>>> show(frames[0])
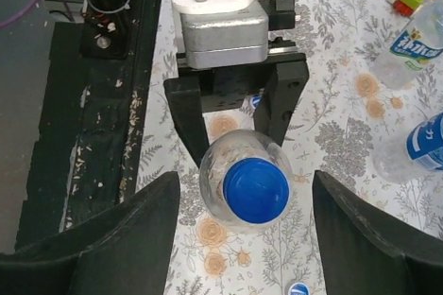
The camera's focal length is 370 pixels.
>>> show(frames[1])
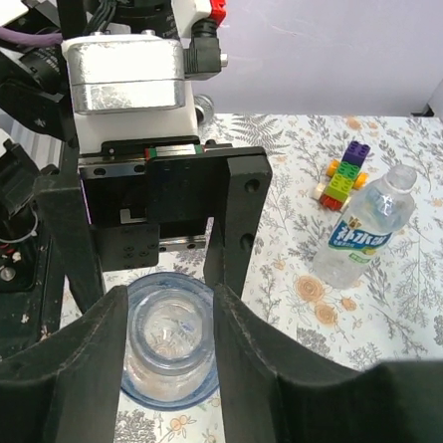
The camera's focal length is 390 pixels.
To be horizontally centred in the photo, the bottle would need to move left.
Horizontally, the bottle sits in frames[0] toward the right.
